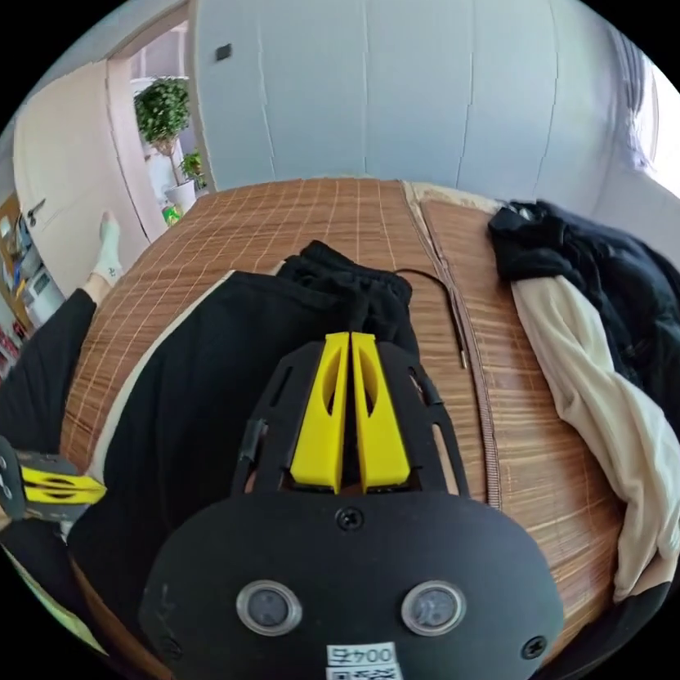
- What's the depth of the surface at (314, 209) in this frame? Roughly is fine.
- around 58 cm
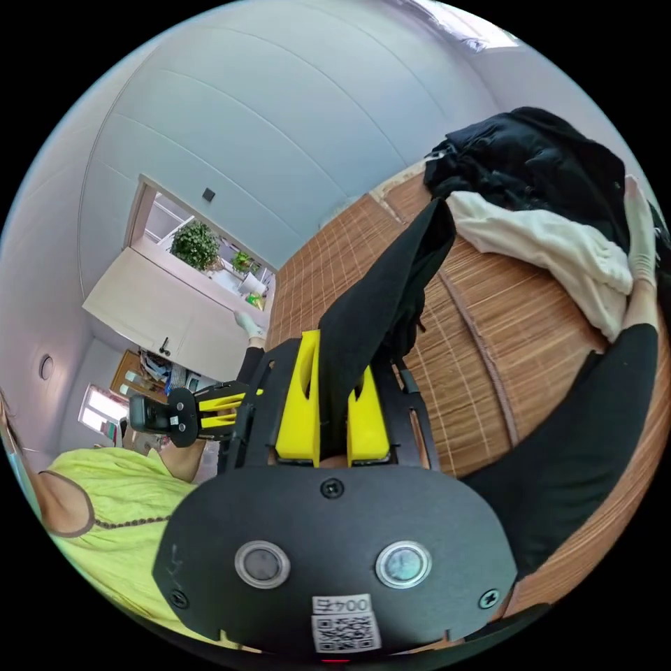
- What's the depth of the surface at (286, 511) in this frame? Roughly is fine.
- around 4 cm
